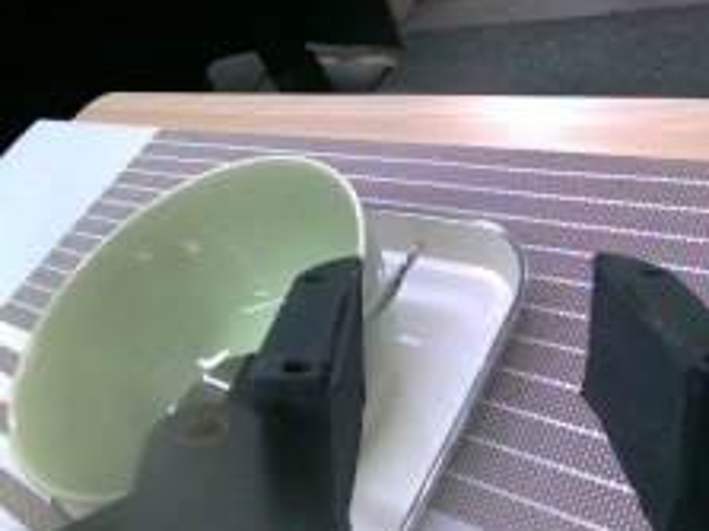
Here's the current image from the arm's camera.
What's the distance to the surface at 52,523 from the camera position? Reply in plain English. The estimated depth of the surface at 52,523 from the camera is 27.4cm.
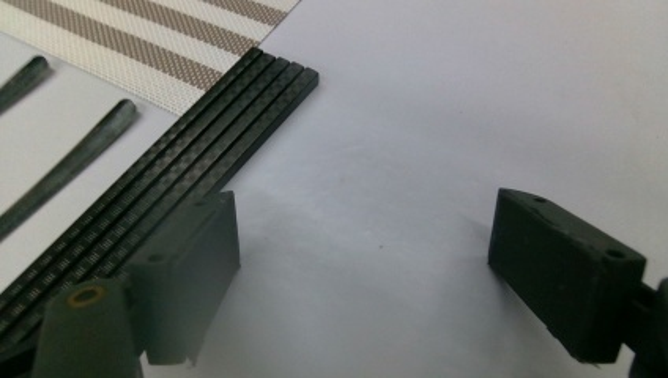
What's the distance to the surface at 545,307 from the camera position? Reply in plain English. The estimated depth of the surface at 545,307 from the camera is 7.0cm.
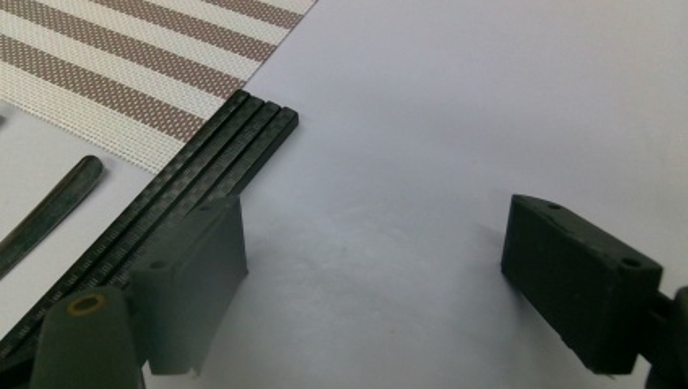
What's the distance to the surface at 348,331 from the camera position? Reply in plain English. The estimated depth of the surface at 348,331 from the camera is 9.3cm.
